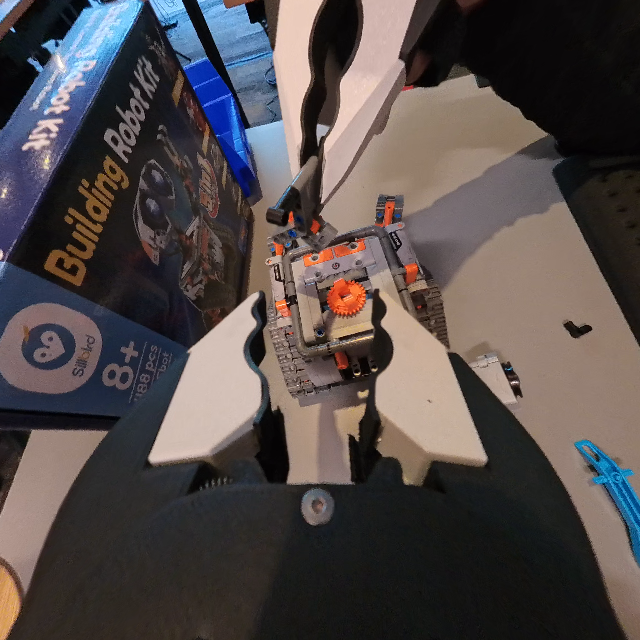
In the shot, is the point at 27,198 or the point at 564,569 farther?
the point at 27,198

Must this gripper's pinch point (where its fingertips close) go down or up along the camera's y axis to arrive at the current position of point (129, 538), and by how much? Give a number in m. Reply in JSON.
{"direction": "down", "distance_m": 0.052}

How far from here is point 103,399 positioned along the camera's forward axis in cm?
15.5

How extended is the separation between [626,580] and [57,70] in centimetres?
53.3

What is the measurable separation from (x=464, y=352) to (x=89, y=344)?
0.304m

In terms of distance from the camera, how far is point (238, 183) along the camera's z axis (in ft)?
1.227

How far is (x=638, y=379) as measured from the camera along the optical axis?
0.776 feet

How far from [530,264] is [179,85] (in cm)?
39.8

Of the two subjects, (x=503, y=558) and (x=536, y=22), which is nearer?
(x=503, y=558)

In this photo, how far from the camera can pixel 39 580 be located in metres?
0.044

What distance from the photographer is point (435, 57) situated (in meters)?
0.125

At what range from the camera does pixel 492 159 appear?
0.360 metres

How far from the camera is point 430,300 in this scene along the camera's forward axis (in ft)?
0.736

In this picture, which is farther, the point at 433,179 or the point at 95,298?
the point at 433,179

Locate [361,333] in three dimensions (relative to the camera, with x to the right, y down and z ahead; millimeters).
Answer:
(30, 10, 195)

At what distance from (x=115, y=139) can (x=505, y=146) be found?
44.4 centimetres

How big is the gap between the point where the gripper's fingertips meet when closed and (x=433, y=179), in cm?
32.0

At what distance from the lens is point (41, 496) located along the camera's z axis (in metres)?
0.307

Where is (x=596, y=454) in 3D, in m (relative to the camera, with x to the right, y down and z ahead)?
(0.224, 0.109, 0.217)

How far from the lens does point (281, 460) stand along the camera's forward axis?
0.881 ft

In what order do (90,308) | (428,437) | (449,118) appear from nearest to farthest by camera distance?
(428,437) → (90,308) → (449,118)

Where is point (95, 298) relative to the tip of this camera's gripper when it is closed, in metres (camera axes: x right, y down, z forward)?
(-0.129, 0.003, 0.002)

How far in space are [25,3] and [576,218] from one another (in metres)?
2.489

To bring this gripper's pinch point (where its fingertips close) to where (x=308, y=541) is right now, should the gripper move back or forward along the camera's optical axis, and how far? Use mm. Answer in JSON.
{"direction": "back", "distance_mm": 107}

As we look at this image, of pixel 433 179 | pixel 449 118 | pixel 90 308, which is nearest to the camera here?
pixel 90 308

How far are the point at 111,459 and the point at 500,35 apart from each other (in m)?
0.335

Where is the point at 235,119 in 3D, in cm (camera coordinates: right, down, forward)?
(-13.9, -32.8, 43.8)
